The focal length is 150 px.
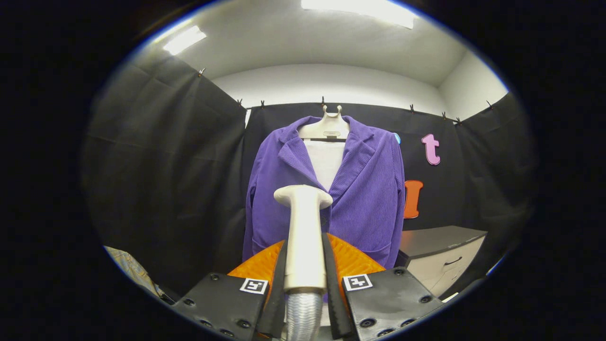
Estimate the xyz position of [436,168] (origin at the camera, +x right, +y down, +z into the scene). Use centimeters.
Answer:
(105.0, -7.3, 92.7)

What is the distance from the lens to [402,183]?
376mm

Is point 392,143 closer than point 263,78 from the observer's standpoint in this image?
Yes

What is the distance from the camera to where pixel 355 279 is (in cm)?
6.1

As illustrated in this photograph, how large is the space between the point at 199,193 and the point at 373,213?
92.6cm

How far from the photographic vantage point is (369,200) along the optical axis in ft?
1.17

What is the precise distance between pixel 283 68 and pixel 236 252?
2.99 metres

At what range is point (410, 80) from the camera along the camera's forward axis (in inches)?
65.33

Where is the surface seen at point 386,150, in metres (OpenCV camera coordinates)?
(0.223, -0.085, 0.393)

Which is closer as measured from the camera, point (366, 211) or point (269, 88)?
point (366, 211)

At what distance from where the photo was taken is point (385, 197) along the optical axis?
35.5 cm

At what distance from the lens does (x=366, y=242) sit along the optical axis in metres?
0.33

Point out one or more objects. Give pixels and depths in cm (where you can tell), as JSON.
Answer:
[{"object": "purple corduroy jacket", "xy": [364, 199], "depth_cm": 36.1}, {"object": "pale hanger", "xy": [326, 126]}, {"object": "low dark-topped cabinet", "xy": [438, 258]}, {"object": "steamer wand", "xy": [303, 232], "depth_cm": 11.5}]

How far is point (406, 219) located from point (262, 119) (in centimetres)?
156.7

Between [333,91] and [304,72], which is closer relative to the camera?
[333,91]

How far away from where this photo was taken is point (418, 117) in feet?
3.41

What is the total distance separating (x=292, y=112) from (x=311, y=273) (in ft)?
4.61

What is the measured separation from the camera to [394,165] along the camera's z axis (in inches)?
15.01
